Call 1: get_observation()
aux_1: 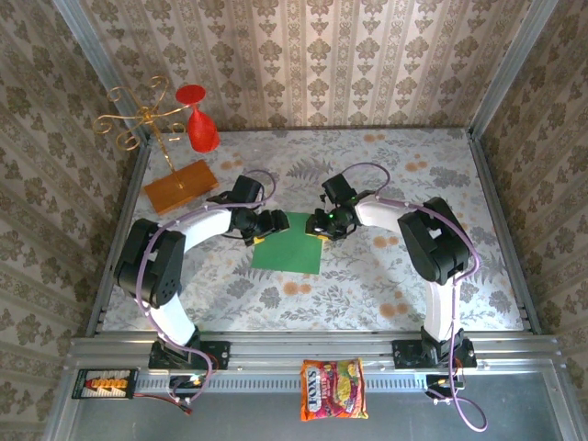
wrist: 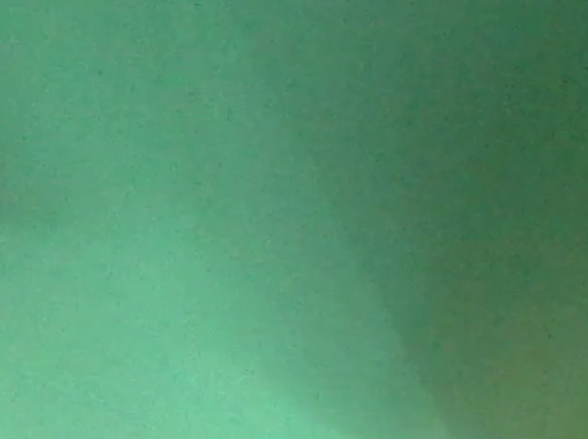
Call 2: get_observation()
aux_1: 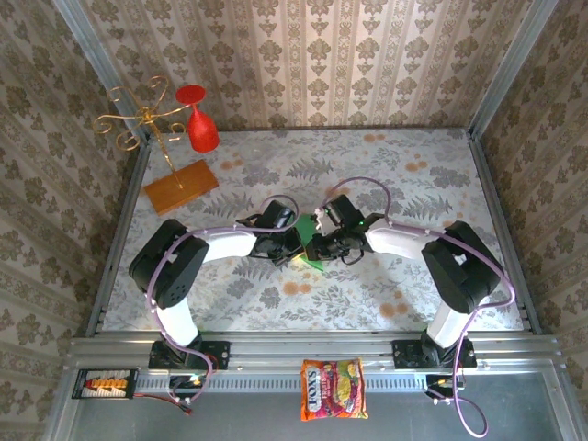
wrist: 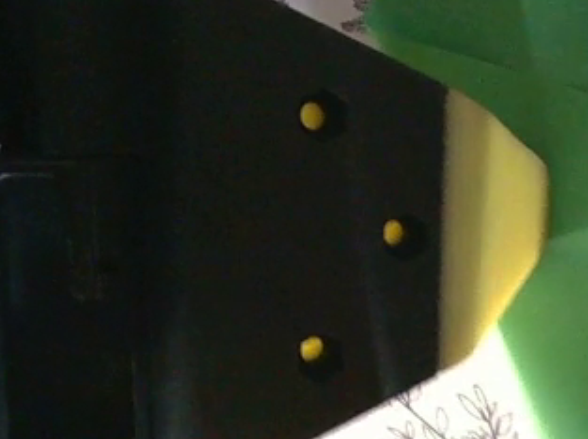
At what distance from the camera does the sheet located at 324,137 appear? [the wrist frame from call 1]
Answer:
9 cm.
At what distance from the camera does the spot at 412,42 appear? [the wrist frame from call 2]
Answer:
13 cm.
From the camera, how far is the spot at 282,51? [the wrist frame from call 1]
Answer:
9 cm.
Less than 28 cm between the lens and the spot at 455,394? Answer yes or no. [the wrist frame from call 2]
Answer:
Yes.
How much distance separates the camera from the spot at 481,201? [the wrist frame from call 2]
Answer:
9 cm.
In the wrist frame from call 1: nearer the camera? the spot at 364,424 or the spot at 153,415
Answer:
The spot at 364,424.
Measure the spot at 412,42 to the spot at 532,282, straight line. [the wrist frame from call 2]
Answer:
5 cm.
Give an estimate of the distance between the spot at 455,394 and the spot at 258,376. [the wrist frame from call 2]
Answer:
6 cm.
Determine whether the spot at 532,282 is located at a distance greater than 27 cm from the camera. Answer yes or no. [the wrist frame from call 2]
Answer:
No.
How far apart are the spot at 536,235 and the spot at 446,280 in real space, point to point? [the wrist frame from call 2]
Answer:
3 cm.
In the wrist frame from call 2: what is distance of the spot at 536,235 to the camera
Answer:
11 cm.
